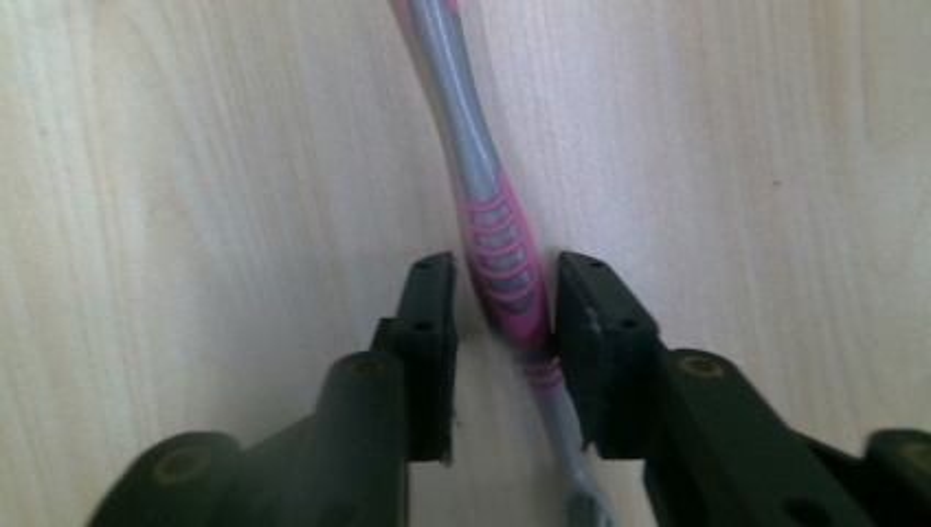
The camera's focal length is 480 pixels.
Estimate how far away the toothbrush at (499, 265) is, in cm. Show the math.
Actual size ≈ 1.3 cm
Edge pixels: (473, 274), (536, 254)
Size in the image = √((536 - 473)² + (274 - 254)²) = 66 px
Distance from the camera = focal length × actual size / size in the image = 480 × 1.3 / 66 = 9.5 cm
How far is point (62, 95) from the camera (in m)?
0.10
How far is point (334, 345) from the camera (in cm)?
11.2
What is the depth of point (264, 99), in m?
0.10
